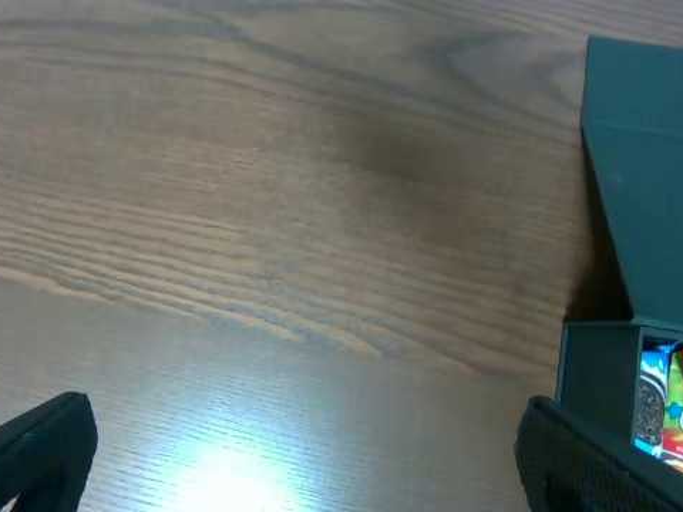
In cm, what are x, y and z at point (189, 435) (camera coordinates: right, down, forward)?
(-11.5, 13.6, 34.0)

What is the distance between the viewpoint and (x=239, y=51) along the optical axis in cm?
38.7

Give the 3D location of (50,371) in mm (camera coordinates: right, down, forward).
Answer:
(-227, 90, 340)

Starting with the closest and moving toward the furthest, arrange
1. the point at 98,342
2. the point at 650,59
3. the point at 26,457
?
the point at 26,457, the point at 98,342, the point at 650,59

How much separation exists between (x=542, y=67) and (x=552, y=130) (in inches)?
2.19

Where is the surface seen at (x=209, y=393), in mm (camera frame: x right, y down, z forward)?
(-101, 105, 345)

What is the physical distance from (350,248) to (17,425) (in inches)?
12.00

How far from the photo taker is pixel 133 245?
35.7 cm

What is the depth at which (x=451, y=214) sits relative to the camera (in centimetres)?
37.7

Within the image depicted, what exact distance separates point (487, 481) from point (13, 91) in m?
0.496

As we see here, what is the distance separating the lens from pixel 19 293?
1.137 ft

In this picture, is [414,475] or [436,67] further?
[436,67]

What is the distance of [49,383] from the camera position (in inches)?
13.32

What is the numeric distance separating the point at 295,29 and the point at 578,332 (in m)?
0.331

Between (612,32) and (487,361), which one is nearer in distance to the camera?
(487,361)

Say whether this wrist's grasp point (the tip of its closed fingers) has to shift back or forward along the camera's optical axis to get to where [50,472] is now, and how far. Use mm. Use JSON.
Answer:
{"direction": "back", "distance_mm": 18}

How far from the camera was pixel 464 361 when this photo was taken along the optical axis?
0.360 meters

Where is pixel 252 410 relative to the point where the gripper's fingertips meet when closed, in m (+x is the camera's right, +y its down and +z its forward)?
(-0.059, 0.083, 0.251)

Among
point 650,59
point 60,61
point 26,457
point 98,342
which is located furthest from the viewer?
point 650,59

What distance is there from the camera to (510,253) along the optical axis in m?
0.375

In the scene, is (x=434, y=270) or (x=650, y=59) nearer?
(x=434, y=270)

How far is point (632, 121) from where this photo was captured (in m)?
0.395

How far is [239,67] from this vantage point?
0.385 m

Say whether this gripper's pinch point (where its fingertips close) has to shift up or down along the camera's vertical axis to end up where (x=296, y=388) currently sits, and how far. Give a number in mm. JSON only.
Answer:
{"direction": "down", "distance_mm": 67}

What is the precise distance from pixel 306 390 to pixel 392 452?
7.8cm

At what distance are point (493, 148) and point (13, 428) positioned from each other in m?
0.380

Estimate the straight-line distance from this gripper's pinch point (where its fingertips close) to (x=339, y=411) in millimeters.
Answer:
268
